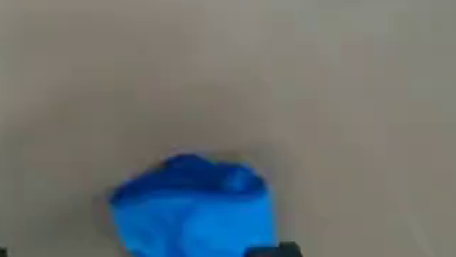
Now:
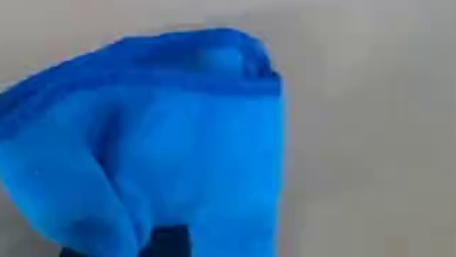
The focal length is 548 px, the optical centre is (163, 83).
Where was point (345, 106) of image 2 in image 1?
[288, 114]
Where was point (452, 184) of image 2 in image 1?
[353, 150]
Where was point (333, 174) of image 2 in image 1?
[285, 150]
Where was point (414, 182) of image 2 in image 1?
[331, 151]
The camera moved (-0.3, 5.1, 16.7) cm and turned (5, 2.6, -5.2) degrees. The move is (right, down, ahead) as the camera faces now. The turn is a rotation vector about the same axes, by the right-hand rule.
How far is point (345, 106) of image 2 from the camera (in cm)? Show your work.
In image 1: (288, 114)
Lens distortion: small
Corrected for the turn = (288, 114) rotated by (-5, -2.6, 5.2) degrees = (258, 172)
Disparity in x = 258 − 345 = -87 px
Pixels from centre = 258 − 163 = 95 px
Depth = (focal length × move right − pixels from centre × move ahead) / disparity = (548 × (-0.3) − 95 × 16.7) / (-87) = (-164.4 − 1586.5) / (-87) = -1750.9 / (-87) = 20.1 cm
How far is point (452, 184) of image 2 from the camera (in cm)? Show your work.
In image 1: (353, 150)
Lens distortion: small
Corrected for the turn = (353, 150) rotated by (-5, -2.6, 5.2) degrees = (319, 214)
Disparity in x = 319 − 452 = -133 px
Pixels from centre = 319 − 163 = 156 px
Depth = (focal length × move right − pixels from centre × move ahead) / disparity = (548 × (-0.3) − 156 × 16.7) / (-133) = (-164.4 − 2605.2) / (-133) = -2769.6 / (-133) = 20.8 cm
